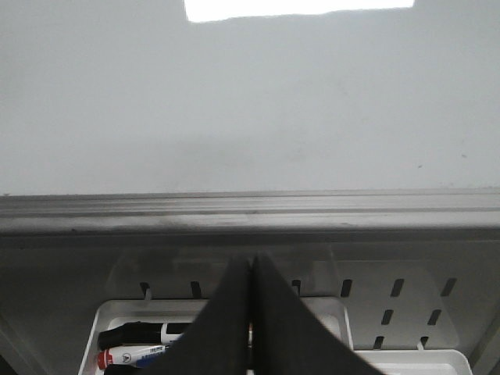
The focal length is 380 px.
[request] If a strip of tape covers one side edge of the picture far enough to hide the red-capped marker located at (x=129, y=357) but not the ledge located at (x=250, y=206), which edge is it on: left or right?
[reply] Left
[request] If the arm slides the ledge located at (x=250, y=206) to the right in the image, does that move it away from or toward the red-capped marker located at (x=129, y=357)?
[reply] Away from
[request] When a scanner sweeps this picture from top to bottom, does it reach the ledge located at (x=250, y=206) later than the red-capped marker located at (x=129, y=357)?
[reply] No
